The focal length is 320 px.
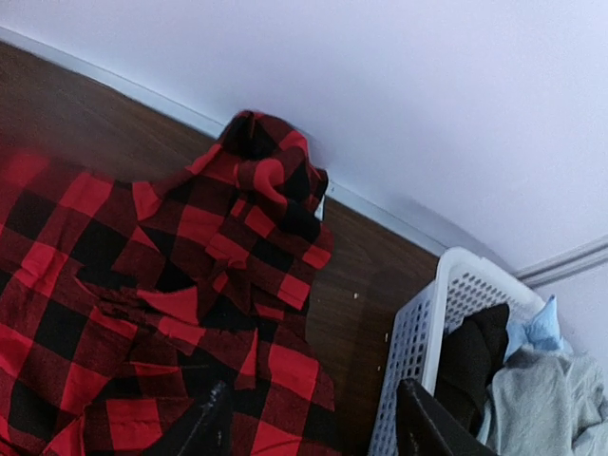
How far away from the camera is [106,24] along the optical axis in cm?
25.1

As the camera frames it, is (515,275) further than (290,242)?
Yes

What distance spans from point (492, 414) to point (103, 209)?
0.35 meters

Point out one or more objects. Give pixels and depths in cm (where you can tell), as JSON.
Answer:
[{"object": "wall", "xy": [427, 95], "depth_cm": 26.6}, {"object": "white mesh basket", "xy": [418, 323]}]

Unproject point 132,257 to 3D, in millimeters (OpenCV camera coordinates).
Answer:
(-147, 26, 241)

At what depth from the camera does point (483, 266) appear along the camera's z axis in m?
0.29

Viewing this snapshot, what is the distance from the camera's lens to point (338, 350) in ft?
0.98

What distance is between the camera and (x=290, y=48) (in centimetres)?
25.7

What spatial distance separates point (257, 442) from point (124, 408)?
104 mm

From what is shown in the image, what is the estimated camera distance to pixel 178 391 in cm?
20.7

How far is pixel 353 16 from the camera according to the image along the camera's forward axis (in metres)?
0.22

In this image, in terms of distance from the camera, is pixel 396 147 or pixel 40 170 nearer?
pixel 40 170

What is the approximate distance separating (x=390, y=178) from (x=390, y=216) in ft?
0.20

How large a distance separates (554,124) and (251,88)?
1.009 feet

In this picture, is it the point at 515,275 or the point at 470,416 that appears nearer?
the point at 470,416

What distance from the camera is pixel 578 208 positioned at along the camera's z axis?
0.31 m

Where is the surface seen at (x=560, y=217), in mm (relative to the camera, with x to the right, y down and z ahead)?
(331, -12, 336)

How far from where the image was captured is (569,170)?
27.5 centimetres
